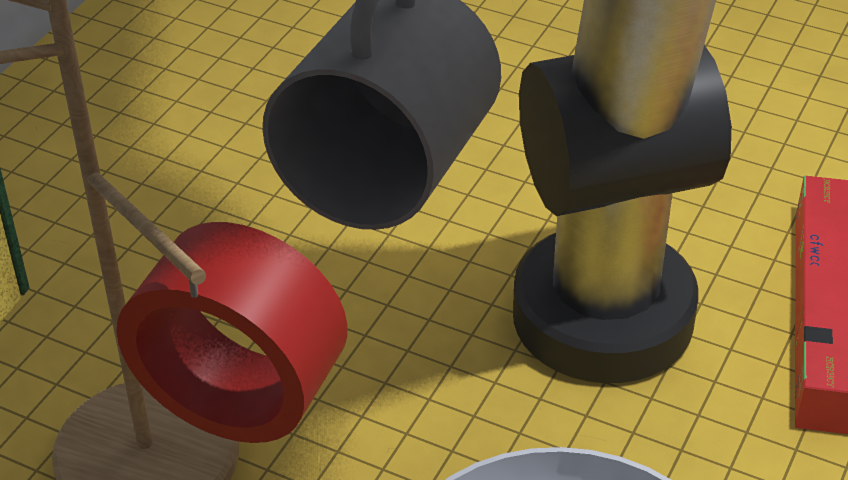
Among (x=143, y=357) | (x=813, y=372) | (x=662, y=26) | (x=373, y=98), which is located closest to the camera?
(x=143, y=357)

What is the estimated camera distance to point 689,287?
3.210 feet

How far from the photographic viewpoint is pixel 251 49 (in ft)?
4.025

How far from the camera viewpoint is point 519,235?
106.6 cm

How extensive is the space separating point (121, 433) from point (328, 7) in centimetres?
47.1

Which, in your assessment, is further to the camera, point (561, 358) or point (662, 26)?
point (561, 358)

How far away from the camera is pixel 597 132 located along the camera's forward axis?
85.0cm

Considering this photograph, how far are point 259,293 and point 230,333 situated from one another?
313mm

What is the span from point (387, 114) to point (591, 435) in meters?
0.237

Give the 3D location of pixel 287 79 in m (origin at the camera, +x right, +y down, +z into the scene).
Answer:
(-0.065, -0.076, 0.745)

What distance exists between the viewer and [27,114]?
1169mm

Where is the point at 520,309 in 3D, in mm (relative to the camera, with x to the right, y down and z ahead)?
(60, 43, 974)

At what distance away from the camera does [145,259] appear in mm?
1052

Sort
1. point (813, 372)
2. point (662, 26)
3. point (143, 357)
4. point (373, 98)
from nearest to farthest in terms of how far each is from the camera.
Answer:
point (143, 357) < point (662, 26) < point (373, 98) < point (813, 372)

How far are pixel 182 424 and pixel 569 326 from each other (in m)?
0.240

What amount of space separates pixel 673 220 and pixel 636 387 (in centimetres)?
15.8

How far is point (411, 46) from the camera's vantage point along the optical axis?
755 millimetres

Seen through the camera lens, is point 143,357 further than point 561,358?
No

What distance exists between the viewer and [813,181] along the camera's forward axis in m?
1.048

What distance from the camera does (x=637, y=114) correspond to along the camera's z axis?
840 mm

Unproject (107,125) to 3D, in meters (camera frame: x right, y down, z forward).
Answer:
(-0.234, -0.085, 1.158)

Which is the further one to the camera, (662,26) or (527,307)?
(527,307)

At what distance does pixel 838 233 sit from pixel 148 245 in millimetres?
458
